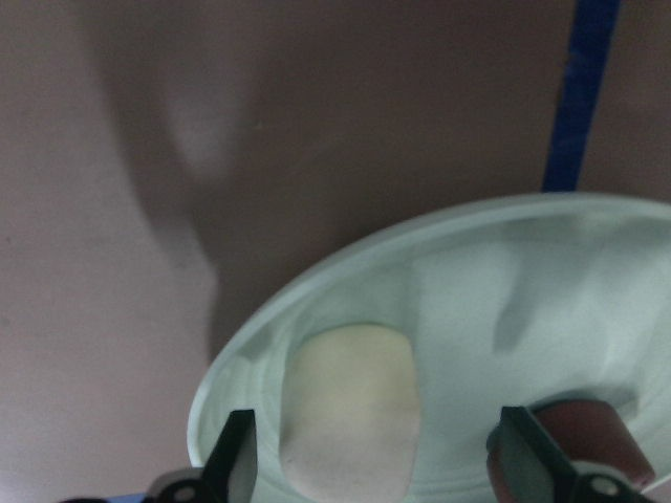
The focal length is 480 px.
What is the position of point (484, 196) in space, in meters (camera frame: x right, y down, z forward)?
(0.040, -0.015, 0.133)

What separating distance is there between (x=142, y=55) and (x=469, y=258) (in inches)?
3.93

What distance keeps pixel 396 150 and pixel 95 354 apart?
0.119 metres

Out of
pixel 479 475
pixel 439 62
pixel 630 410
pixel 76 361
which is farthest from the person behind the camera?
pixel 479 475

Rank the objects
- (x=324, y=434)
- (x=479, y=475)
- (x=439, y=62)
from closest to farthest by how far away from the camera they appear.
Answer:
(x=439, y=62) < (x=324, y=434) < (x=479, y=475)

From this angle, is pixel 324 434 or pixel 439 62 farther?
pixel 324 434

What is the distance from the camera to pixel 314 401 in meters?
0.139

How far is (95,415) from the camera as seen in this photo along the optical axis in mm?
182

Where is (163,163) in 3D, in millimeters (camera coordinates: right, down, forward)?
(-43, -21, 118)

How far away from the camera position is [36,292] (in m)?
0.141

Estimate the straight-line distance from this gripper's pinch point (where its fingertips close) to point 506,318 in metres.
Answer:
0.057

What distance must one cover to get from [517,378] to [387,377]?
71mm

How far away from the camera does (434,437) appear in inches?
8.15

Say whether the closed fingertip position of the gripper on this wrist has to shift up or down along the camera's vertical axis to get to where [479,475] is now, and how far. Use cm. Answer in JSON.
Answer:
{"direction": "down", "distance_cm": 4.8}

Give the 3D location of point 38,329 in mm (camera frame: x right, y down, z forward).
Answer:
(-94, 25, 151)

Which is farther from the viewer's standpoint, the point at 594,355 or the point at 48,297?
the point at 594,355

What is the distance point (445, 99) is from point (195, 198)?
67mm

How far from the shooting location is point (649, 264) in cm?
14.9

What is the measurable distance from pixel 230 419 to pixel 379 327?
0.053m

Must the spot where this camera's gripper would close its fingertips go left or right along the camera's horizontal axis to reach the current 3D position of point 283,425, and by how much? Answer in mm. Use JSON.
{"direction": "left", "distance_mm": 29}

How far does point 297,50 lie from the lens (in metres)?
0.104

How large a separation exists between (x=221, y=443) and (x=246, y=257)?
51 mm

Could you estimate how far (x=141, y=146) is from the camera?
0.115 m

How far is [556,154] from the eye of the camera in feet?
0.415

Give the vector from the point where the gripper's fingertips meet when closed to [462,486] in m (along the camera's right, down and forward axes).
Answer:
(0.047, 0.055, 0.071)

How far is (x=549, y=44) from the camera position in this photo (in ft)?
0.355

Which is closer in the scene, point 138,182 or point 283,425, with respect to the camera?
point 138,182
